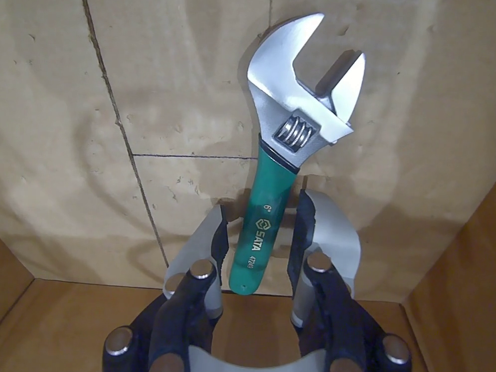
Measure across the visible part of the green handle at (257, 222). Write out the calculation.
True span ≈ 1.8 cm
Endpoints: (244, 219), (279, 227)
Apparent span = √((279 - 244)² + (227 - 219)²) = 36 px
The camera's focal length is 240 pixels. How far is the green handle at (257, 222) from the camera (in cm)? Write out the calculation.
Distance from the camera = focal length · true span / apparent span = 240 · 1.8 / 36 = 12.0 cm
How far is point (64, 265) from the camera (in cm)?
16.7
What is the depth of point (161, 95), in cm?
9.4
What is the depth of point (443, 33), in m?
0.074
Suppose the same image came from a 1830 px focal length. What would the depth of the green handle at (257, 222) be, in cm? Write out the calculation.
Distance from the camera = focal length · true span / apparent span = 1830 · 1.8 / 36 = 91.5 cm
